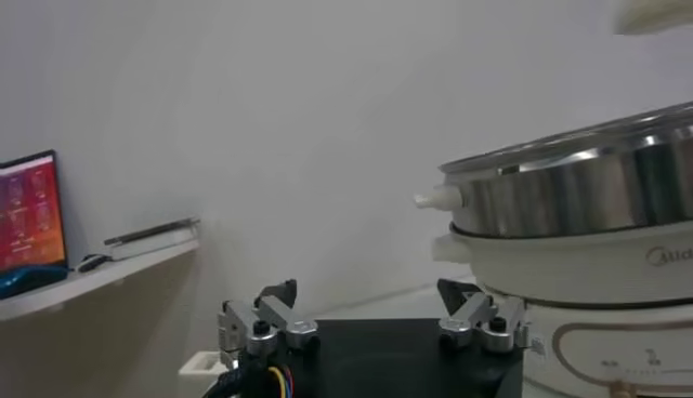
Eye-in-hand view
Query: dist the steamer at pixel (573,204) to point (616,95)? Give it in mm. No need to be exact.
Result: 534 mm.
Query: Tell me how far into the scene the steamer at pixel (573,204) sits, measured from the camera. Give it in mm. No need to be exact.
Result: 259 mm.
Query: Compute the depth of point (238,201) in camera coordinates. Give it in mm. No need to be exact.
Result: 704 mm.
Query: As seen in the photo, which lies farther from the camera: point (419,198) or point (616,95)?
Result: Point (616,95).
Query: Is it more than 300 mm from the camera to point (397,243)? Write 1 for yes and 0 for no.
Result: 1
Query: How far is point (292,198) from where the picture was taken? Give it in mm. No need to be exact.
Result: 695 mm.
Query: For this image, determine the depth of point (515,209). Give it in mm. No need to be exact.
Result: 292 mm.
